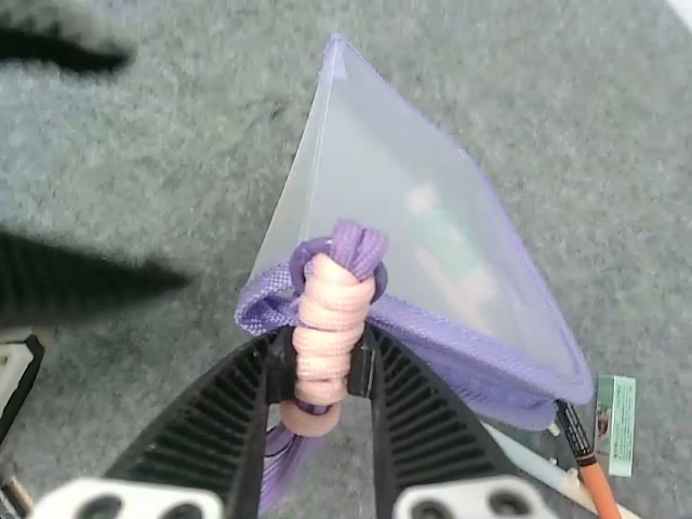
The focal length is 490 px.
What's the distance to point (524, 215) from the camera position in mm? Answer in JSON. -> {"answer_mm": 333}
What's the distance to point (464, 101) from the camera position in mm? Answer in JSON. -> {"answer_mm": 345}
What's the distance to point (619, 248) from the camera position in mm? Answer in JSON. -> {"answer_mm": 339}
What's the distance to point (249, 403) from the camera position in mm? Answer in JSON. -> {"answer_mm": 99}
What's the distance to point (369, 245) from the camera position in mm? Answer in JSON. -> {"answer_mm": 117}
What's the distance to point (574, 215) from the camera position in mm? Answer in JSON. -> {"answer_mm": 339}
